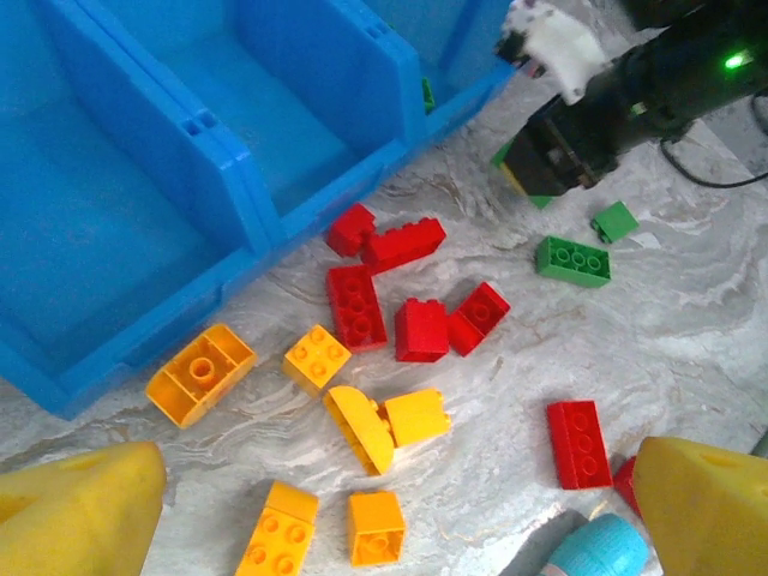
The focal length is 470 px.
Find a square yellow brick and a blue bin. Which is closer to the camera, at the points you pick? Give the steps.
Square yellow brick: at (318, 357), depth ~ 30.8 cm
Blue bin: at (183, 138), depth ~ 26.8 cm
Comparison: 26.8 < 30.8
Closer to the camera: blue bin
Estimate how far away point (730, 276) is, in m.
0.499
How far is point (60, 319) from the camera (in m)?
0.309
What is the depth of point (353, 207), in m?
0.370
